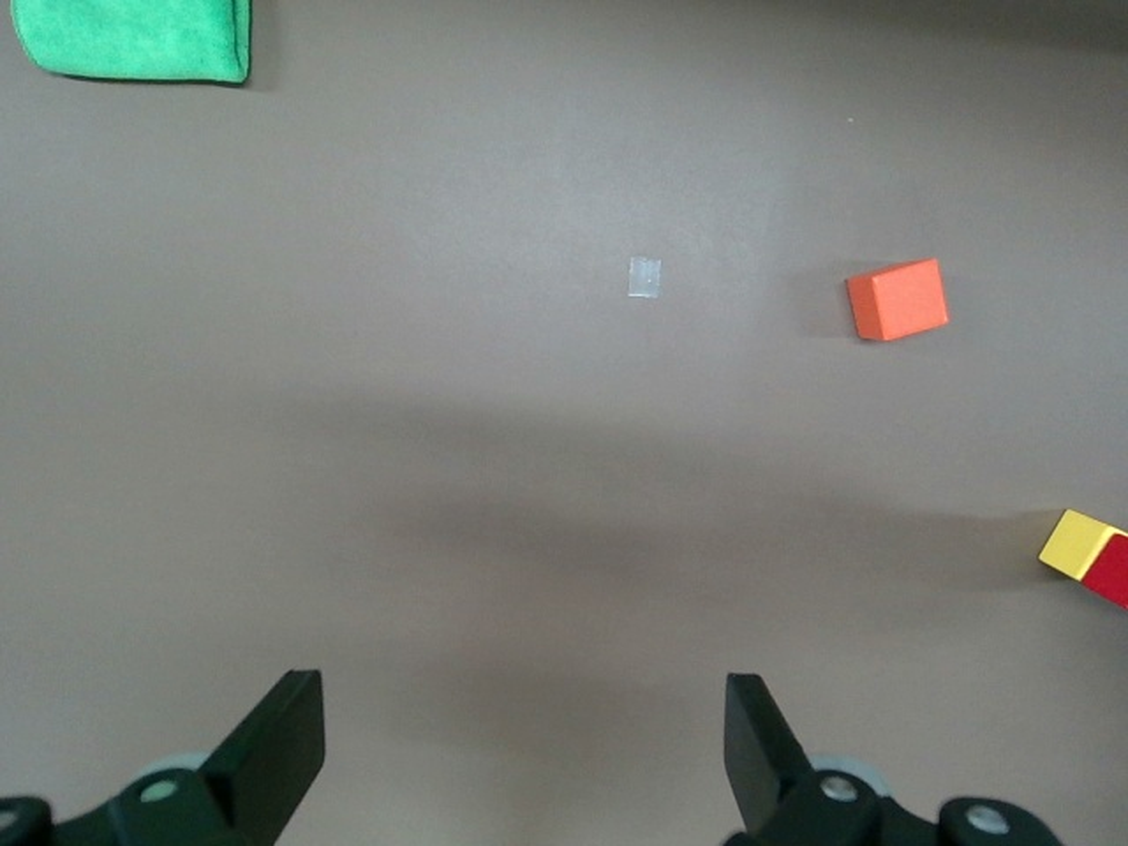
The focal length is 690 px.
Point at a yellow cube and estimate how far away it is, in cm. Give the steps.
Location: (1079, 538)
Edge pixels: (1065, 573), (1095, 521)
Apparent size = √((1095 - 1065)² + (573 - 521)²) = 60 px
Real size ≈ 4.8 cm
Depth = focal length × real size / apparent size = 690 × 4.8 / 60 = 55.2 cm
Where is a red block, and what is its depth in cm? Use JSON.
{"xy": [1098, 580], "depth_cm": 52.2}
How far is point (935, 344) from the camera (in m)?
0.547
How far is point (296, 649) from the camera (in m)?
0.596
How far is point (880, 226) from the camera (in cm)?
52.9
